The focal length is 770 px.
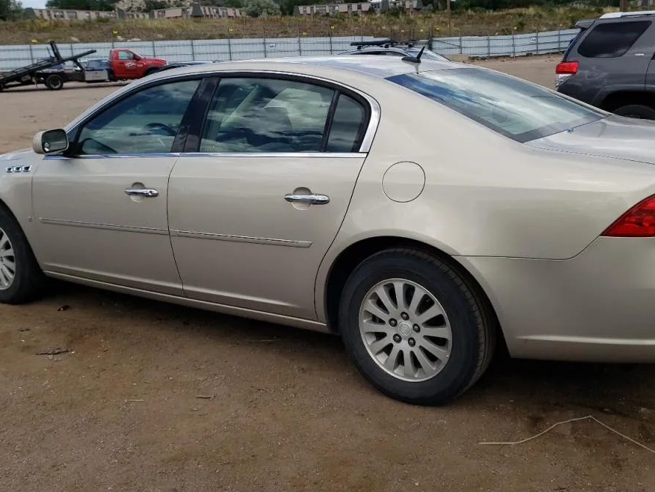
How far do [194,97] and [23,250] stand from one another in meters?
1.67

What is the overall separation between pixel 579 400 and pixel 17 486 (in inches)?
94.4

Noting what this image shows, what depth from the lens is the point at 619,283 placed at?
2.94 m

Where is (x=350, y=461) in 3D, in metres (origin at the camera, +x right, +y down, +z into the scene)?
(0.09, 0.86, 3.11)

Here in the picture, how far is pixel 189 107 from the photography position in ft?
13.8

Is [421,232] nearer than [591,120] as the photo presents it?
Yes

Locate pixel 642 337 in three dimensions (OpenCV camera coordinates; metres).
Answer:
(1.23, 0.36, 2.99)

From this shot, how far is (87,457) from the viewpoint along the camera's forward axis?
128 inches

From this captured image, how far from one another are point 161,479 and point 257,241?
1227 mm

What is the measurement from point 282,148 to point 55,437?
1.66 m

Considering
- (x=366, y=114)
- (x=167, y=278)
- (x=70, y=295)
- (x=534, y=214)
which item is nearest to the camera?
(x=534, y=214)

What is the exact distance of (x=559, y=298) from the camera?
3.06 m

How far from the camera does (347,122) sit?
3.63 m

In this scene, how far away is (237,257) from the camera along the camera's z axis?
3.90m

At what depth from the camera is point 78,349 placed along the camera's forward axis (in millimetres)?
4429

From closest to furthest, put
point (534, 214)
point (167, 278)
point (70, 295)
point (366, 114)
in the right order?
point (534, 214) < point (366, 114) < point (167, 278) < point (70, 295)

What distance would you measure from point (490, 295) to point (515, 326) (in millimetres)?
168

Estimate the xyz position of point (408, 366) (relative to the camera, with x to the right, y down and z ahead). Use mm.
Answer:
(364, 543, 3482)

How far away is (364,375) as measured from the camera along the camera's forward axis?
12.0 ft

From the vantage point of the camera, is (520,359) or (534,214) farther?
(520,359)

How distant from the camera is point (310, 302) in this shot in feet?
12.3

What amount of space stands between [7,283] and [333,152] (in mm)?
2721

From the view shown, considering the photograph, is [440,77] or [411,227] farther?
[440,77]
